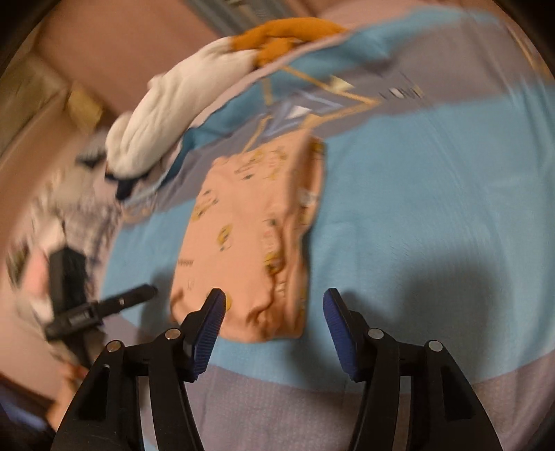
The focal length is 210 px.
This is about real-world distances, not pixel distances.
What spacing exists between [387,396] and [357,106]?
0.298 metres

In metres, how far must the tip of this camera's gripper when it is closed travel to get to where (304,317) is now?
0.033

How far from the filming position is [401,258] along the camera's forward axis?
125 millimetres

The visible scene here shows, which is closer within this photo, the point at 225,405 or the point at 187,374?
the point at 187,374

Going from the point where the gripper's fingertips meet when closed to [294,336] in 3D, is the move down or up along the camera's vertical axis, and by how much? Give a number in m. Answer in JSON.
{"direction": "down", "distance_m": 0.033}

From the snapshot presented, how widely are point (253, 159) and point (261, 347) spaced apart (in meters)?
0.196

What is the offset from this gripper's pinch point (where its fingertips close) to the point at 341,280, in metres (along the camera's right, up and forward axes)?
(0.044, 0.007, 0.015)

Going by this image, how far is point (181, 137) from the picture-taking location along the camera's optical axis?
1.590ft

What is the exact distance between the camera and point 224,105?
35.1cm

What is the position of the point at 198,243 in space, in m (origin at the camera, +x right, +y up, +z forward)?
(-0.085, -0.006, 0.223)

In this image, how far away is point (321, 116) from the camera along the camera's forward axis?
264 mm

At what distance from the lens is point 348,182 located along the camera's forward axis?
0.182 metres

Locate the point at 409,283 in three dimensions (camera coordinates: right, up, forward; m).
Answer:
(0.084, -0.029, 0.115)

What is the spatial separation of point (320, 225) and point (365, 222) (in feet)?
0.129

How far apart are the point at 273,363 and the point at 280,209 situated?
121 millimetres

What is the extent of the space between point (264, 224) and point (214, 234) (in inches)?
2.63

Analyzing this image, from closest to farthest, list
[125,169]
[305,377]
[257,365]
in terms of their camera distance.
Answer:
[305,377] → [257,365] → [125,169]

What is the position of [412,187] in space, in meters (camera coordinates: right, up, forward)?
(0.107, 0.040, 0.141)

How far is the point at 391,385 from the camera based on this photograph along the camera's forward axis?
4.7 centimetres

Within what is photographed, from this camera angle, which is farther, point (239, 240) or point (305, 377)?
point (239, 240)

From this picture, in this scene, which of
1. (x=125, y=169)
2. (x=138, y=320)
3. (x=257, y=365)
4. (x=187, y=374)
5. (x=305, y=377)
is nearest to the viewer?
(x=187, y=374)

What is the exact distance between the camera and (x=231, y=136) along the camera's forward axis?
40.6cm

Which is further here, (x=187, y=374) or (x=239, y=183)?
(x=239, y=183)

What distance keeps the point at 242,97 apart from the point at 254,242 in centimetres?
31.2

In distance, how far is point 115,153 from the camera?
0.477m

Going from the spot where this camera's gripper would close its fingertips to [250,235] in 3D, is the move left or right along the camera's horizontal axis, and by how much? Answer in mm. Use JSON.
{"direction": "left", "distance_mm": 23}

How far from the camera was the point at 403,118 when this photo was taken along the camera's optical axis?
0.176 meters
